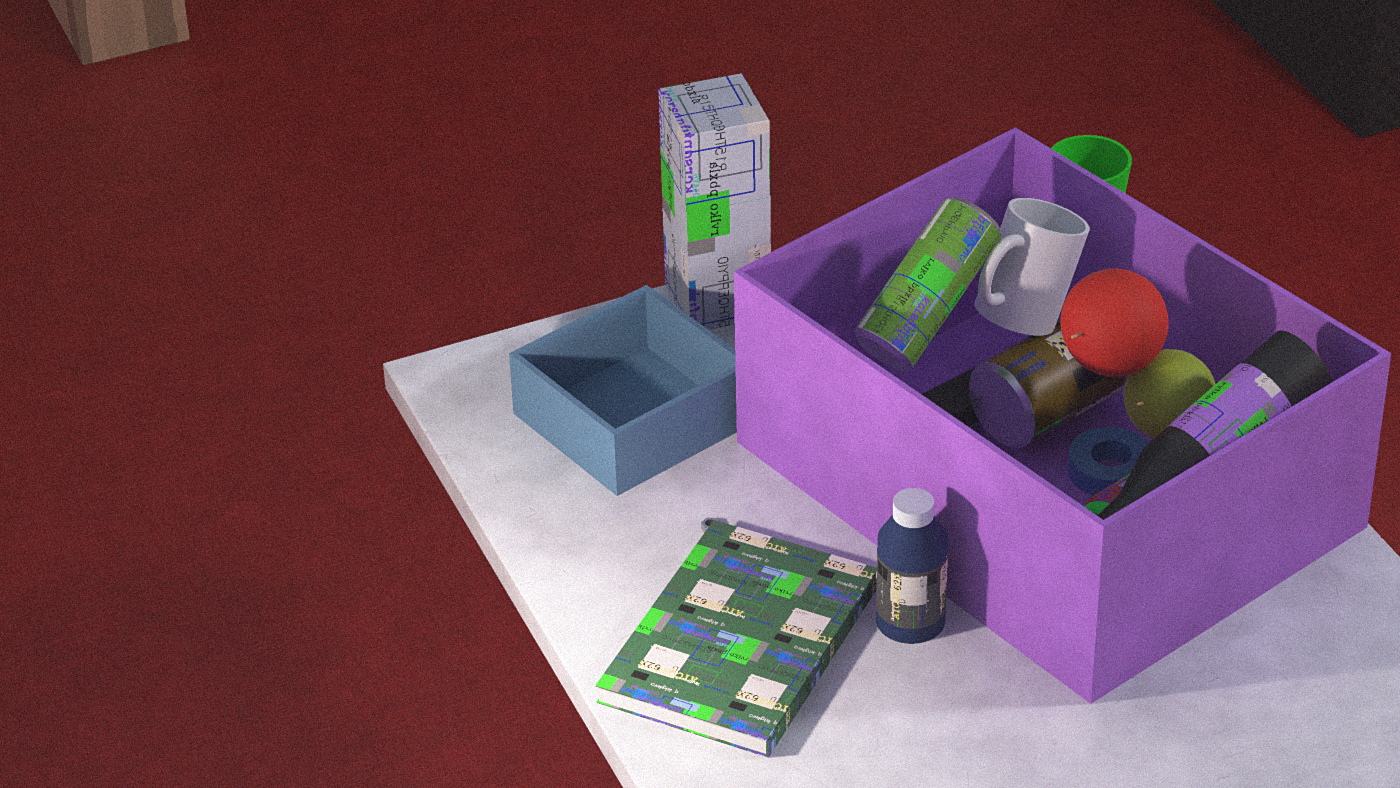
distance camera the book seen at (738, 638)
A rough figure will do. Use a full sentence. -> The camera is separated from the book seen at (738, 638) by 8 ft.
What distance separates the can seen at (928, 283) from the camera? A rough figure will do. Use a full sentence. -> Judging by eye, the can seen at (928, 283) is 8 ft from the camera.
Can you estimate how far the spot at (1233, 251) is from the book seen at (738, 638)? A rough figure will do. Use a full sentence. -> The distance from the book seen at (738, 638) to the spot at (1233, 251) is 6 ft.
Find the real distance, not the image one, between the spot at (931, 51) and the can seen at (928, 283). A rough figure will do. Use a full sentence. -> Taking depth into account, the spot at (931, 51) and the can seen at (928, 283) are 6 ft apart.
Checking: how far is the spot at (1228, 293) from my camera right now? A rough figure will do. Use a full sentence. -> In this image, the depth of the spot at (1228, 293) is roughly 8 ft.
